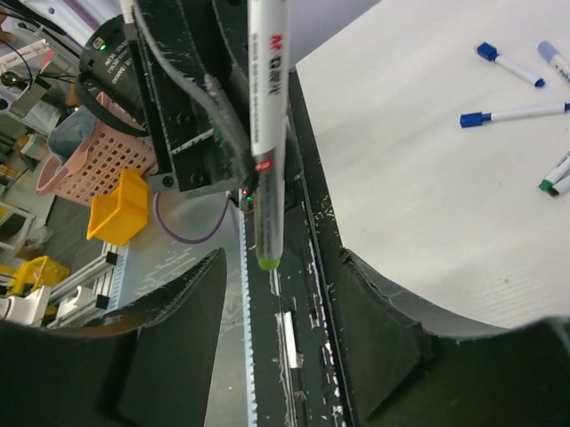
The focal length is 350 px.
nearer to lens (the surface at column 545, row 182 / the surface at column 148, row 151) = The surface at column 545, row 182.
nearest pick (the surface at column 403, row 16, the surface at column 451, row 134) = The surface at column 451, row 134.
the surface at column 93, row 215 depth value = 79.8 centimeters.
